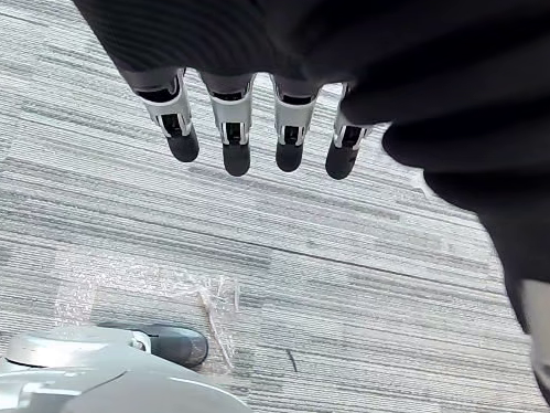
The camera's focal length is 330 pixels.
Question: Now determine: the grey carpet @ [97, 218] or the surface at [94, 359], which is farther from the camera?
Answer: the grey carpet @ [97, 218]

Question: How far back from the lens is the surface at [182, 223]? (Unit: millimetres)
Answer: 619 millimetres

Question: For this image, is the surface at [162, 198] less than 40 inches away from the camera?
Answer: yes

